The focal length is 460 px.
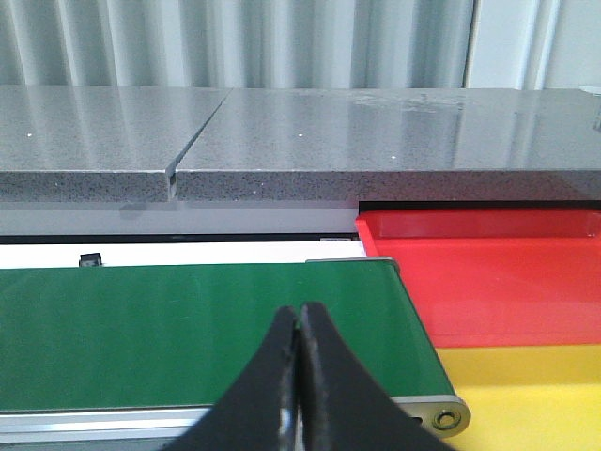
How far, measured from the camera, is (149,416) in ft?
0.81

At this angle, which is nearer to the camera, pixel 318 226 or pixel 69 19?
pixel 318 226

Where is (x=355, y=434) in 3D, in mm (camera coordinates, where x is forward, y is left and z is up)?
(63, -8, -30)

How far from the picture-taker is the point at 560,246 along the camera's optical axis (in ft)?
1.82

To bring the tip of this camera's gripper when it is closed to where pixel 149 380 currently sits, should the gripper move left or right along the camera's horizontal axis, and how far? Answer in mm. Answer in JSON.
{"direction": "left", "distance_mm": 88}

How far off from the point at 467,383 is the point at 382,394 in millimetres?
312

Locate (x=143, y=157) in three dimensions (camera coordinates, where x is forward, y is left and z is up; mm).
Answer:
(568, 189, 70)

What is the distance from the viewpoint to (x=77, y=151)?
58.6 centimetres

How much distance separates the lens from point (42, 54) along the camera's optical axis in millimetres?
1076

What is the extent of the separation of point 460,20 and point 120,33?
757mm

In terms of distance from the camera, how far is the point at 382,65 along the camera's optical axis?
1.08 m

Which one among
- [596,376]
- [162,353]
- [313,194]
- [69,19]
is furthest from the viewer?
[69,19]

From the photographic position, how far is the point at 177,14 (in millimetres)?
1018

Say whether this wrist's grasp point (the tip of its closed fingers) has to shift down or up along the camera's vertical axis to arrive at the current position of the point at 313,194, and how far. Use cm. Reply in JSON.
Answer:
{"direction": "up", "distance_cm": 5.6}

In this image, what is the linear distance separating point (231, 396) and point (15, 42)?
1.24m

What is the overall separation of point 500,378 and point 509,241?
0.837 feet

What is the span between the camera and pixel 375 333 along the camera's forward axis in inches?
12.02

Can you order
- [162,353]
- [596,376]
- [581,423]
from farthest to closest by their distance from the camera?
[596,376]
[581,423]
[162,353]

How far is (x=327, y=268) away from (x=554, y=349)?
7.03 inches

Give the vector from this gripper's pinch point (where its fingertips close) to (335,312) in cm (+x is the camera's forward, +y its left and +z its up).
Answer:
(20.9, -2.4, -3.7)

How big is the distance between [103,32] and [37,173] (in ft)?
2.21

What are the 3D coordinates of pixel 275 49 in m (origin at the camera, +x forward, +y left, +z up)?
(1.055, 0.051, 0.375)

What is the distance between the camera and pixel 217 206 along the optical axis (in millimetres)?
551

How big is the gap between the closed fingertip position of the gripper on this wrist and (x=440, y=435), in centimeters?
18.4

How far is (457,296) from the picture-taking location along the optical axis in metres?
0.46

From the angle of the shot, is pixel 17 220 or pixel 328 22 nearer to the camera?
pixel 17 220

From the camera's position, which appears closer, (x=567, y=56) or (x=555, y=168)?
(x=555, y=168)
